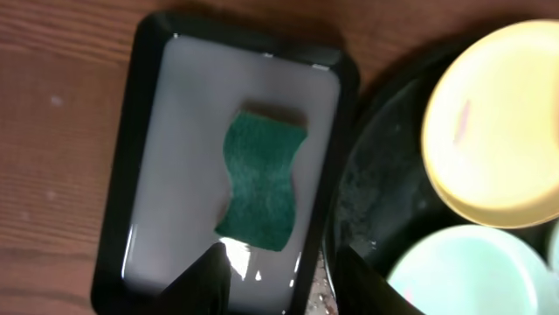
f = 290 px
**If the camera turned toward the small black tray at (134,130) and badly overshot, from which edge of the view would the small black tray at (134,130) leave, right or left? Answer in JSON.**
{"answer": "right"}

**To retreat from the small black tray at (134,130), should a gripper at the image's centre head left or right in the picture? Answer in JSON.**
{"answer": "right"}

